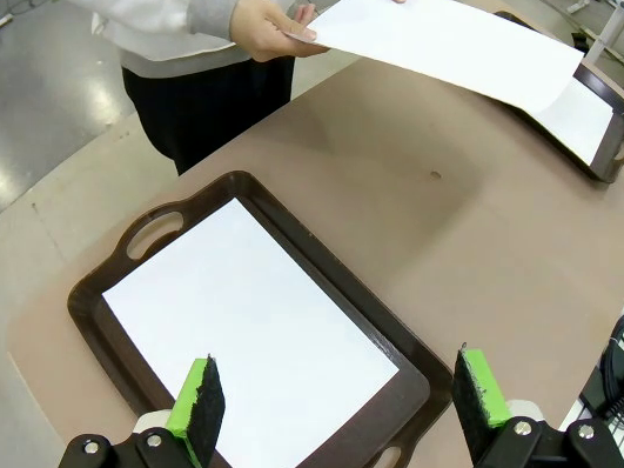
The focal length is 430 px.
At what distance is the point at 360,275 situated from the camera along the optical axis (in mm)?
518

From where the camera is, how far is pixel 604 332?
49.8 centimetres

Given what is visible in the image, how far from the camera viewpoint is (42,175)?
1.572 meters

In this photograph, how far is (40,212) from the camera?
58.95 inches

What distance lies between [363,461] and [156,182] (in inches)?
55.58

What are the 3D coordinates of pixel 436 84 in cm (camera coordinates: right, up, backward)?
(21.3, 25.9, -68.1)

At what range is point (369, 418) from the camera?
1.433 feet

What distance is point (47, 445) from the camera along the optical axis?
1.123m

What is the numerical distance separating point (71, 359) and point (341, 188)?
41.7cm

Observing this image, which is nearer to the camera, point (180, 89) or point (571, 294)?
point (571, 294)

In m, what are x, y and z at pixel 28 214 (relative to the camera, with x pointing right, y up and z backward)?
(-1.176, 0.080, -1.491)

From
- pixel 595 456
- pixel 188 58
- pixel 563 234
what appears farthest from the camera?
pixel 188 58

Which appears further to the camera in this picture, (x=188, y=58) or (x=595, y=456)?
(x=188, y=58)

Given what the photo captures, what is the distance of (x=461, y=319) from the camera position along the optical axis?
0.499 m

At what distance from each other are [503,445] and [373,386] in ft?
1.281

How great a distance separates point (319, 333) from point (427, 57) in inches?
12.92

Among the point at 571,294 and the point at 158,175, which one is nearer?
the point at 571,294

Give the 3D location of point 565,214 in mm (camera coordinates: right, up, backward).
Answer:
(395, 30, -581)

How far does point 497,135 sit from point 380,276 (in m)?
0.329

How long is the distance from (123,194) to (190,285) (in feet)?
4.033

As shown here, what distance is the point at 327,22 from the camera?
18.09 inches

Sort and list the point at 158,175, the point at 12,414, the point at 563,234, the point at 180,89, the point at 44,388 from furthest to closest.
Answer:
the point at 158,175, the point at 12,414, the point at 180,89, the point at 563,234, the point at 44,388

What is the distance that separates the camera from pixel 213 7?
427mm
